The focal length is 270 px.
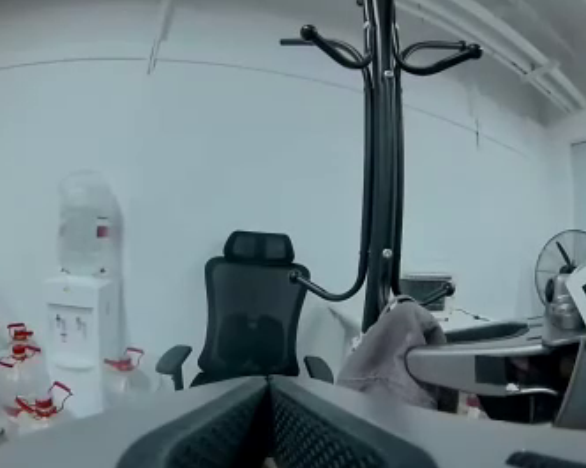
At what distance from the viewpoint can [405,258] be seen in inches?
71.98

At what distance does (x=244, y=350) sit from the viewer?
4.104 feet

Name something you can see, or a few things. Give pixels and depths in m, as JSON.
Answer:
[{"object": "stand", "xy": [380, 115], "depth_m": 0.364}]

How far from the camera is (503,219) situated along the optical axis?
2.121 metres

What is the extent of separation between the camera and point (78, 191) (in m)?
1.079

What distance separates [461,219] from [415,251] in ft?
1.758

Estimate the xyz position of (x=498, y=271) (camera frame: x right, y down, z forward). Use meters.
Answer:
(1.851, 0.310, 2.094)

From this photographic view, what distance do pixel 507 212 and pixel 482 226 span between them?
0.408 metres

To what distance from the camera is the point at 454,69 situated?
6.782ft

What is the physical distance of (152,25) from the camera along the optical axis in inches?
55.77

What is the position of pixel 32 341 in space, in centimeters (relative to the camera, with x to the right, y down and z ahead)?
(-152.7, 62.5, 108.6)

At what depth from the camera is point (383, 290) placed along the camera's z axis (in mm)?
347

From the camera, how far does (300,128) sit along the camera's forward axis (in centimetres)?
166.1

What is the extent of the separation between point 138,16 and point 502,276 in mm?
3563

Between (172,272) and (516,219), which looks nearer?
(172,272)

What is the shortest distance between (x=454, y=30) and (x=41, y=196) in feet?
10.064

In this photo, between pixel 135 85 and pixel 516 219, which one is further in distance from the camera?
pixel 516 219

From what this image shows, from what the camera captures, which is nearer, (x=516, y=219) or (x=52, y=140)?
(x=52, y=140)
